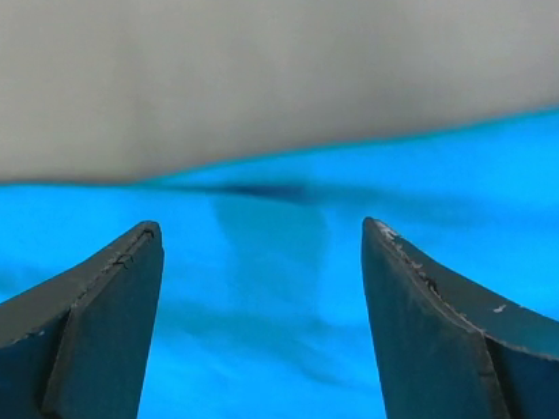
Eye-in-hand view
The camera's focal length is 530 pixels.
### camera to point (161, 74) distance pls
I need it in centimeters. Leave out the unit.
19.9

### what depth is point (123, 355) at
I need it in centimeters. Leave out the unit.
11.1

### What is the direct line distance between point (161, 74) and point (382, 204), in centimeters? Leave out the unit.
9.6

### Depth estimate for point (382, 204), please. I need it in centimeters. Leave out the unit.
19.0

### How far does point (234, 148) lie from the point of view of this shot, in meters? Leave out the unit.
0.200

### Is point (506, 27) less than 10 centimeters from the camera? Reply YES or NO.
NO

